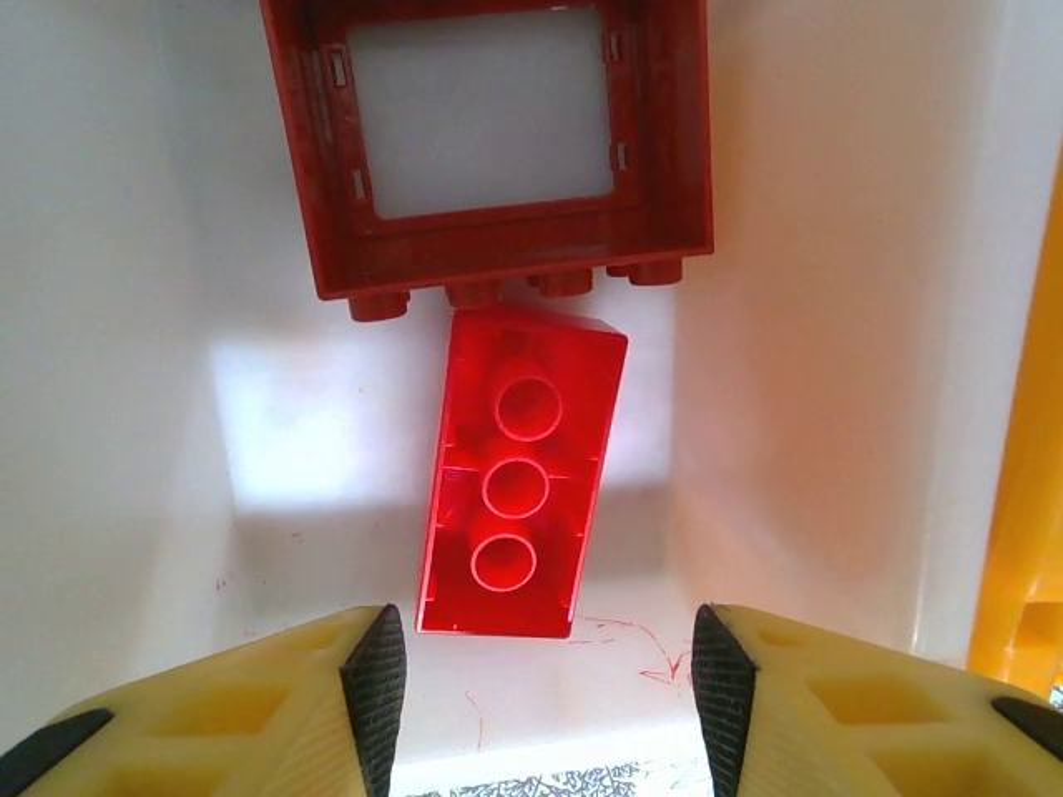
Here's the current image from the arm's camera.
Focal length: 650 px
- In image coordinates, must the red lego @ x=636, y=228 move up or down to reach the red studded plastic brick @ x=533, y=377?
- down
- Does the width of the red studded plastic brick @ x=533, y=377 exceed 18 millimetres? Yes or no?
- yes
